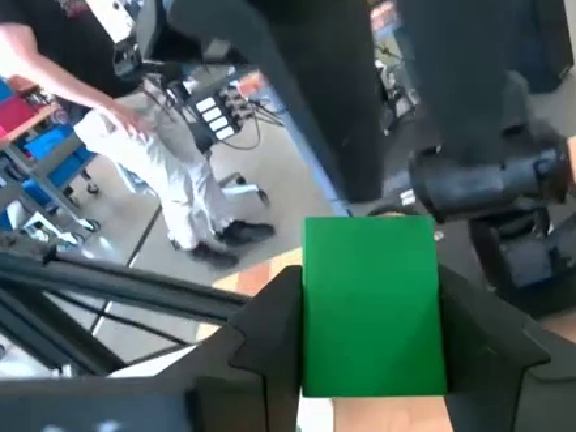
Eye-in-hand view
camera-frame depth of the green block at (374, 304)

I'd estimate 0.092 m.

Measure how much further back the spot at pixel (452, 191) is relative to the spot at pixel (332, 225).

Around 0.153 m deeper.

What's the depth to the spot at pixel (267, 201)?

2.412 m.

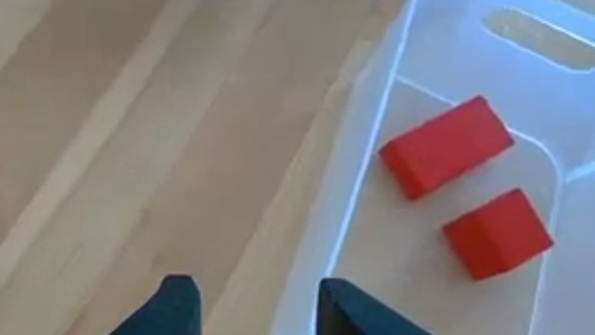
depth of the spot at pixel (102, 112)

I'd estimate 0.318 m.

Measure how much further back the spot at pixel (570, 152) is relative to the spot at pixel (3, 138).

Around 0.081 m deeper.

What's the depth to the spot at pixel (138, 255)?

0.298 m.

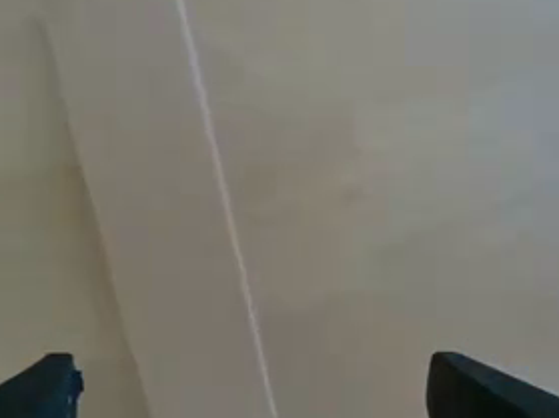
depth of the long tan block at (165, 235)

I'd estimate 0.158 m.

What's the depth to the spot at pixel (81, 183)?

0.151 m.

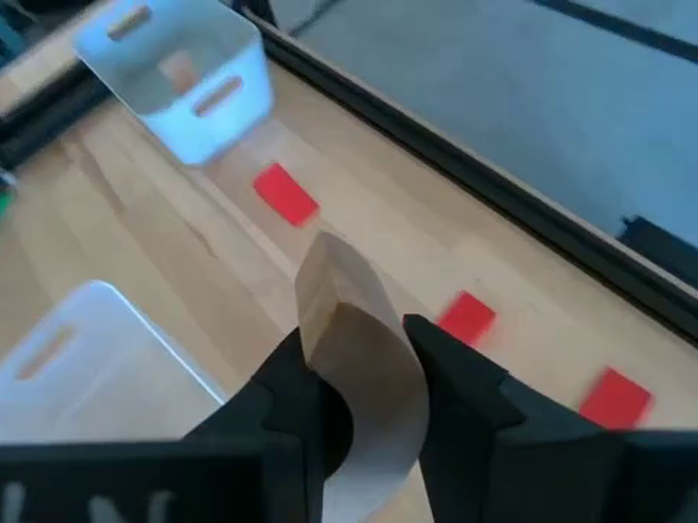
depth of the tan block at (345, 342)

I'd estimate 0.079 m.

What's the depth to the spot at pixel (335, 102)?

0.482 m.

